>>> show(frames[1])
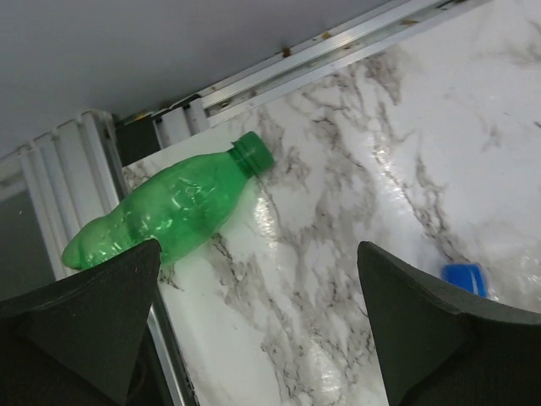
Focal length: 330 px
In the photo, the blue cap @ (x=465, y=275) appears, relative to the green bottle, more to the right.
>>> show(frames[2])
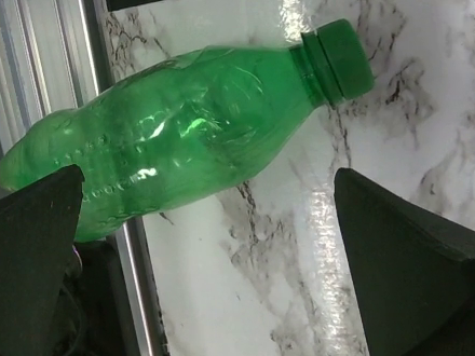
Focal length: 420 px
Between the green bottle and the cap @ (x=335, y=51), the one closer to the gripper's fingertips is the green bottle.
